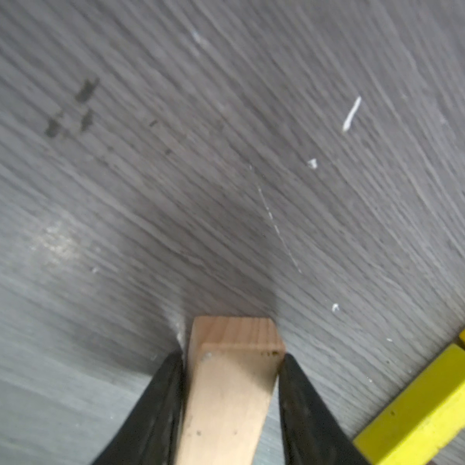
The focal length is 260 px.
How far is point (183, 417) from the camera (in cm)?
8.5
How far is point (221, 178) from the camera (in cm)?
7.8
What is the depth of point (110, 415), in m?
0.10
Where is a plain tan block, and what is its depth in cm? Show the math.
Pixel: (229, 407)
Edge pixels: (185, 385), (270, 399)
Size in pixels = sqrt((270 - 185)^2 + (399 - 385)^2) = 86 px
Physical size ≈ 2.9 cm
Distance = focal length * physical size / size in pixels = 260 * 2.9 / 86 = 8.8 cm
